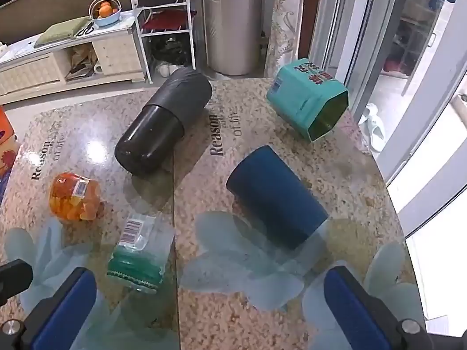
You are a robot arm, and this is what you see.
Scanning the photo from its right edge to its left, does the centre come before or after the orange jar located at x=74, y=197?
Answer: before
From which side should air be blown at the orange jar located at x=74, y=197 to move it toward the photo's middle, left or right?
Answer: left
